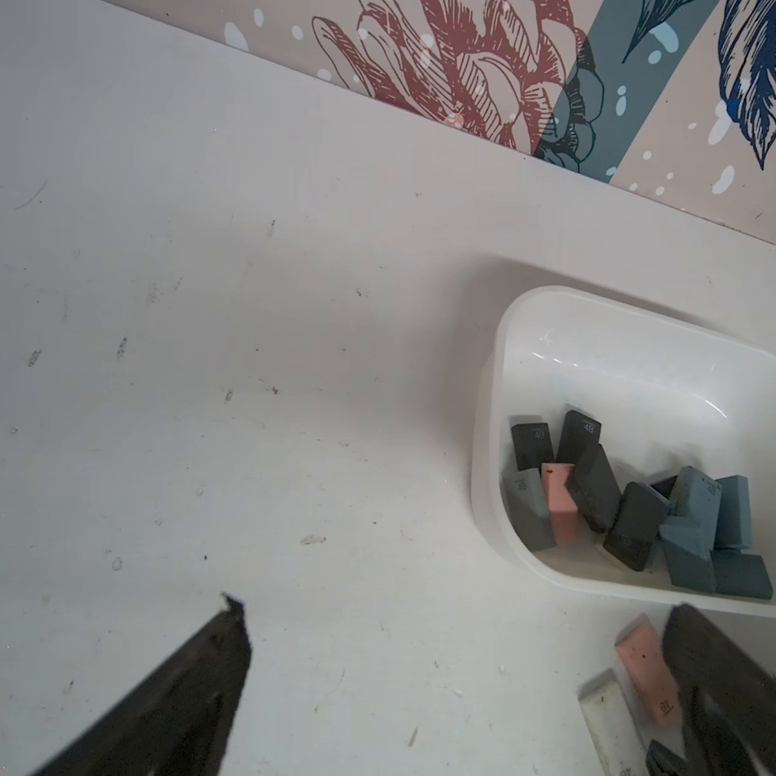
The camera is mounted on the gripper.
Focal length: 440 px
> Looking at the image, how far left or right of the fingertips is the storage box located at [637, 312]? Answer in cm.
right 12.3 cm
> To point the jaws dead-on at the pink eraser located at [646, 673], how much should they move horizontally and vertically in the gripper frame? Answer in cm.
right 11.7 cm / down 17.7 cm
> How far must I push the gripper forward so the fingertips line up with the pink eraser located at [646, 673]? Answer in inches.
roughly 3.8 in
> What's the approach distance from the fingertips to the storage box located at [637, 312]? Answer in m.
roughly 0.211 m
